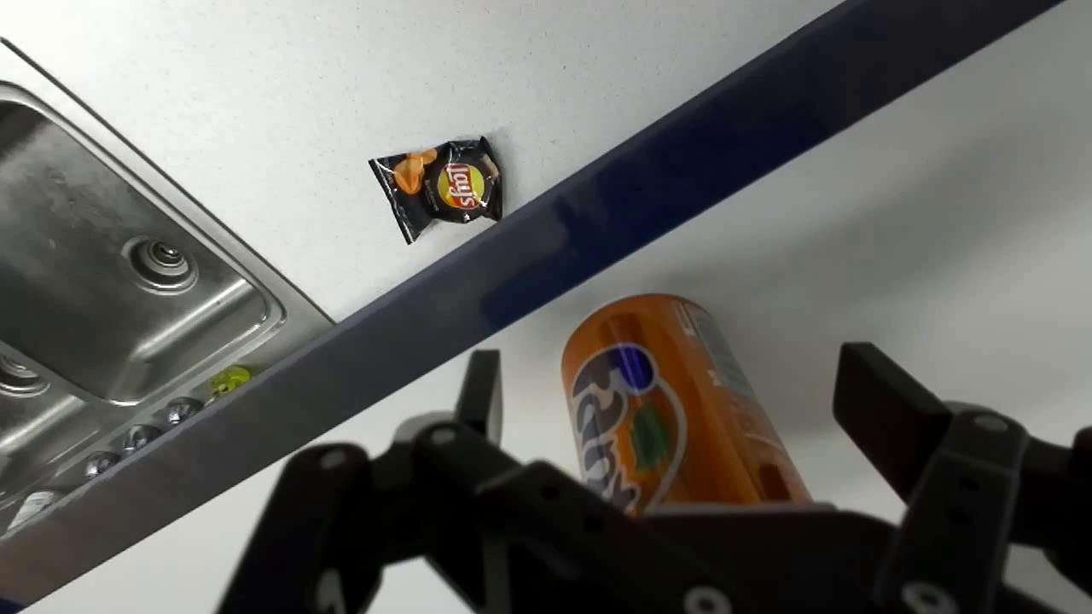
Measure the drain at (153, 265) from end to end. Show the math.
True size ~ 9.0 cm
Endpoints: (131, 265), (194, 265)
Size in the image = 194 - 131 = 63 px
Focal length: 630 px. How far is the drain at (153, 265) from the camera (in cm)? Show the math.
Distance = focal length * true size / size in the image = 630 * 9.0 / 63 = 90.0 cm
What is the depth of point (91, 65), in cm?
73.2
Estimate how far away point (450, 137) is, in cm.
83.1
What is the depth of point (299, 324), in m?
0.981
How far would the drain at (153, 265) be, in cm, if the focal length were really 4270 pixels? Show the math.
Distance = focal length * true size / size in the image = 4270 * 9.0 / 63 = 610.0 cm
